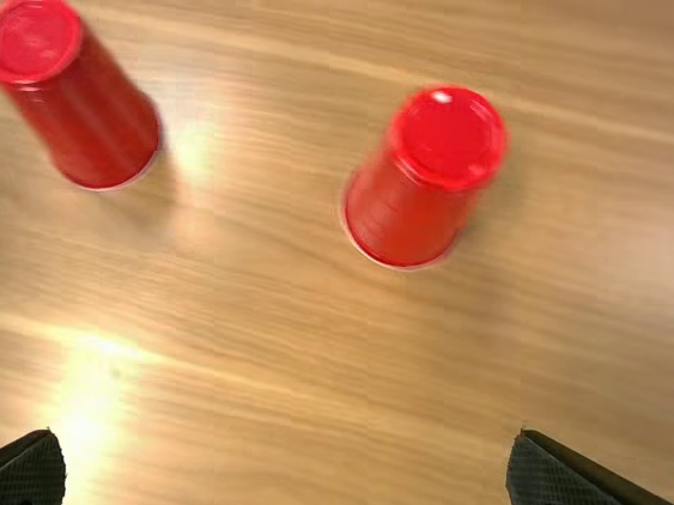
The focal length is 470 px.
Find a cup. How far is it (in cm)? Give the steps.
Pixel: (97, 126)
Opposite edges: (29, 123), (110, 55)
Size in pixels = sqrt((110 - 29)^2 + (123 - 55)^2) = 106 px
Actual size ≈ 7.0 cm
Depth = focal length * actual size / size in pixels = 470 * 7.0 / 106 = 31.0 cm
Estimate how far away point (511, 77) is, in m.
0.384
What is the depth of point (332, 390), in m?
0.341
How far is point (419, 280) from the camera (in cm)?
35.4
